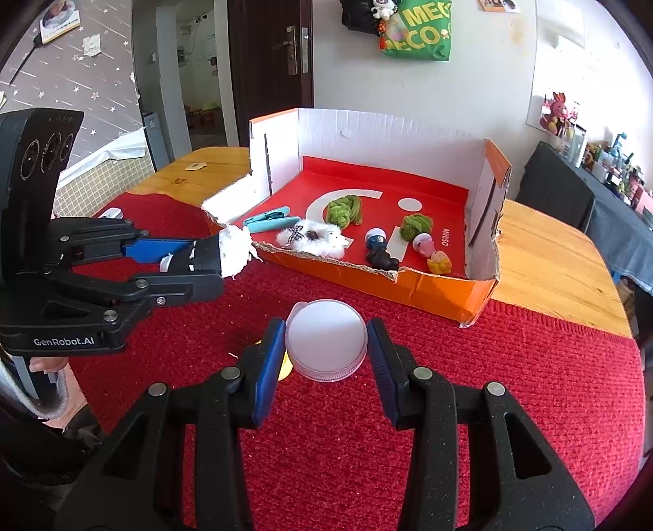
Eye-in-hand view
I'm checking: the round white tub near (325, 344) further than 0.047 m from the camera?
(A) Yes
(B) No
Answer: A
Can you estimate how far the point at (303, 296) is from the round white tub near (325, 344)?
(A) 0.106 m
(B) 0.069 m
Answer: A
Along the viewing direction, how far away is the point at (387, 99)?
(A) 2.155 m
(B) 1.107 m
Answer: B
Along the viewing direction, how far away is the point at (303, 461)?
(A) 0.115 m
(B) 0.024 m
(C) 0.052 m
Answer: A
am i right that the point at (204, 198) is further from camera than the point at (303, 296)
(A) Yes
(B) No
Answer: A
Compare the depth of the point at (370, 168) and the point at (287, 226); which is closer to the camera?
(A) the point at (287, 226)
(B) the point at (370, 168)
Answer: A
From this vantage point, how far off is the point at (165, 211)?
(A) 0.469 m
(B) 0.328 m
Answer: B
